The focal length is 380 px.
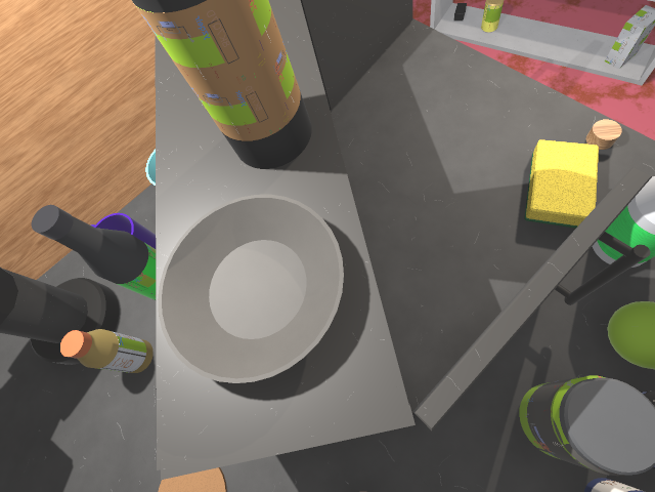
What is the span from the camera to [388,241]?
534 mm

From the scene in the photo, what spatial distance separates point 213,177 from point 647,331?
44.8 cm

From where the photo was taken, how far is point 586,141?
1.743 feet

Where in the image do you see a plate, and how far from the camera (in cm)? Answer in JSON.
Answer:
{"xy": [250, 288], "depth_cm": 29.4}

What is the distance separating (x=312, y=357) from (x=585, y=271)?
387mm

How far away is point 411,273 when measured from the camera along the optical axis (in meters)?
0.509

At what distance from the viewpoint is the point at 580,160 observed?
0.490m

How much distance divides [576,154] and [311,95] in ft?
1.198

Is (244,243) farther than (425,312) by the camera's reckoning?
No

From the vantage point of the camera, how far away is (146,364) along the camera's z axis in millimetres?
529

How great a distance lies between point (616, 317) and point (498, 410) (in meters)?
0.161

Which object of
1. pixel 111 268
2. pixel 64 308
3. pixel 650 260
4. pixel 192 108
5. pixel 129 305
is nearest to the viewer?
pixel 192 108

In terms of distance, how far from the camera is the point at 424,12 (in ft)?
5.661

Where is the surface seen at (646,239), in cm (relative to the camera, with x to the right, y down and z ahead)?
(33.1, -0.7, 39.3)

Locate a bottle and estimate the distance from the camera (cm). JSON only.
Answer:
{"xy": [102, 249], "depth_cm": 41.2}

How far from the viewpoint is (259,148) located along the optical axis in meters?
0.314

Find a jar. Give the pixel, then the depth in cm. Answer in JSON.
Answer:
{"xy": [592, 424], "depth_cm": 29.5}

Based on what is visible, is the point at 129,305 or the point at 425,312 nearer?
the point at 425,312

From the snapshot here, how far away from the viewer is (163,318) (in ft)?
0.911

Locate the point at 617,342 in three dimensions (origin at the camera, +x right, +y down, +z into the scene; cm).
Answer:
(30.5, 10.2, 39.8)

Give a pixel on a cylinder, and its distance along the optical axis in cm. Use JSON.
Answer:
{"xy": [604, 133], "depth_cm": 50.8}
